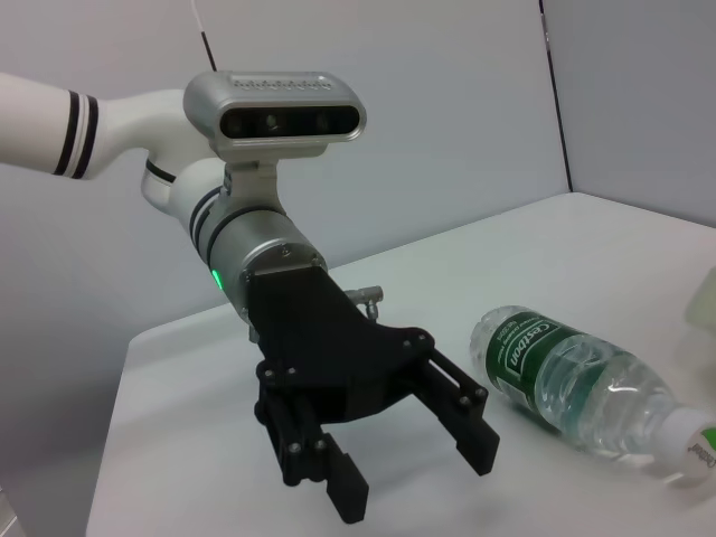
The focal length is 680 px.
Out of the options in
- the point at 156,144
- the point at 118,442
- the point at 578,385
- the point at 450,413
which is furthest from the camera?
the point at 118,442

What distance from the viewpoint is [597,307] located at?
57.8cm

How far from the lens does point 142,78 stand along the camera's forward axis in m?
0.732

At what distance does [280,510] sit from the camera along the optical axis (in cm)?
42.6

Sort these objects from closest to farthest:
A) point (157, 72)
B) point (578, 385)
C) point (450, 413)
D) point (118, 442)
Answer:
point (450, 413), point (578, 385), point (118, 442), point (157, 72)

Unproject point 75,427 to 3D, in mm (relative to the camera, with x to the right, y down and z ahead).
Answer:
(-357, 195, 843)

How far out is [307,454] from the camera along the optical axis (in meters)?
0.274

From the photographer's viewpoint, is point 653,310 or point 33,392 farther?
point 33,392

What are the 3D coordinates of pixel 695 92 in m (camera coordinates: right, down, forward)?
(0.310, -0.168, 0.644)

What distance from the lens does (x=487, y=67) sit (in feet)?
2.764

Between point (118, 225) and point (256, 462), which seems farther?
point (118, 225)

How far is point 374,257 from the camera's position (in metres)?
0.861

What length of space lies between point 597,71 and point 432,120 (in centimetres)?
19.8

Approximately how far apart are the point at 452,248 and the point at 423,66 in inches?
8.80

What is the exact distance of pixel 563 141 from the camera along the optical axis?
89.6cm

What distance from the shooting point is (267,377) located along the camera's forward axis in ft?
0.994

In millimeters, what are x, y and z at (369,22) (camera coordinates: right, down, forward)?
(5, -286, 789)

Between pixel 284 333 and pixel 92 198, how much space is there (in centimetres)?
52.5

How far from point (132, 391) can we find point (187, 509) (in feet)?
0.779

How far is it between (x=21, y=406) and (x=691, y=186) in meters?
0.791

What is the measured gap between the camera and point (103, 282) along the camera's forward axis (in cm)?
79.7

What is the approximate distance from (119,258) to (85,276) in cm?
4.3

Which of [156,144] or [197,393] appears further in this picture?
[197,393]
